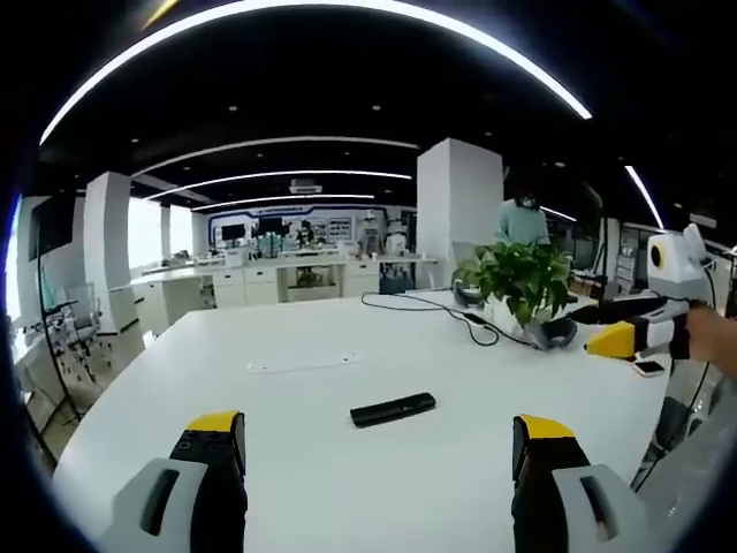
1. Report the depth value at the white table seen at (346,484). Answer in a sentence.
The camera is 240 mm from the white table seen at (346,484).
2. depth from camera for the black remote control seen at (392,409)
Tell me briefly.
Estimated at 382 mm.
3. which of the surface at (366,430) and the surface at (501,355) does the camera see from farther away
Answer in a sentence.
The surface at (501,355) is further away.
